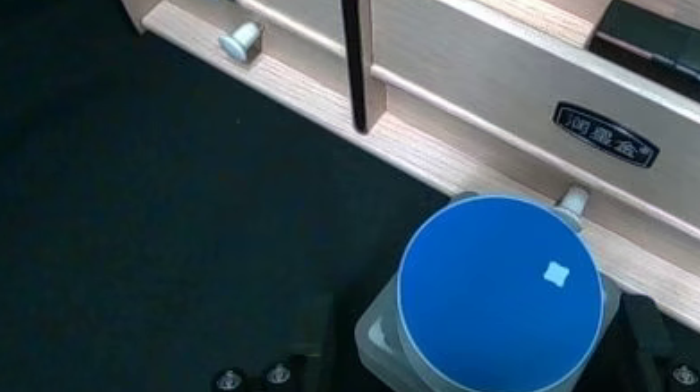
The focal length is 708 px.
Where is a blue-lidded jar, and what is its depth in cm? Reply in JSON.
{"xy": [493, 312], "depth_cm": 17.9}
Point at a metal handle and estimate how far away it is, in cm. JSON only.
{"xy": [573, 203], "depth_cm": 23.0}
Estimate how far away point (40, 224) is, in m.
0.241
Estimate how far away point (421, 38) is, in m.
0.209
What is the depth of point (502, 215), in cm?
19.4
